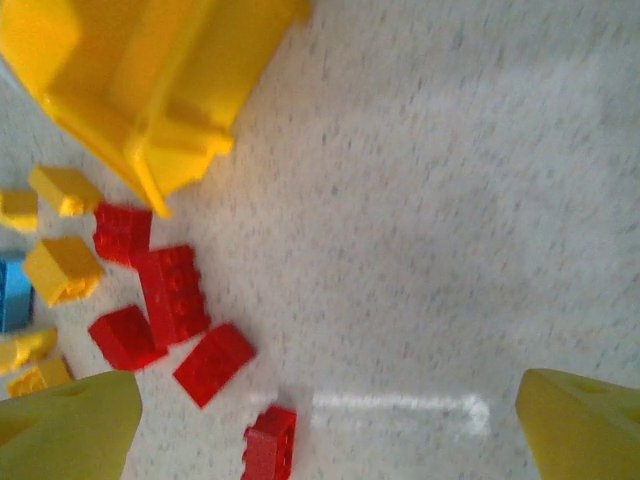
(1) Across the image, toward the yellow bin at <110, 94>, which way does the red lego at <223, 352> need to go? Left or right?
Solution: left
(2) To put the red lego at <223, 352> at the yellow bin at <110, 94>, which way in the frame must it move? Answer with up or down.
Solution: up
